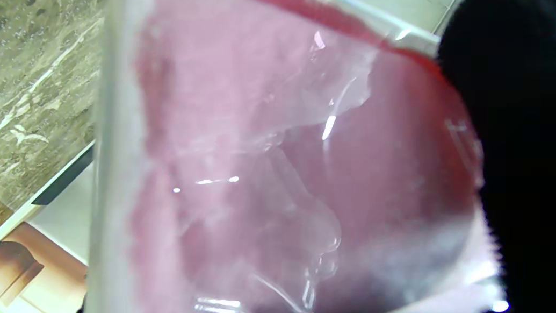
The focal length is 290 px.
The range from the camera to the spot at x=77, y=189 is 479 millimeters.
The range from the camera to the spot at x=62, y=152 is 365 millimeters.
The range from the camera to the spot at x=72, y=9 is 204 millimeters.
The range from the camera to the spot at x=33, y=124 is 267 millimeters.
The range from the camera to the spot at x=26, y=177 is 332 millimeters.
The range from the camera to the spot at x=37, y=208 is 442 millimeters.
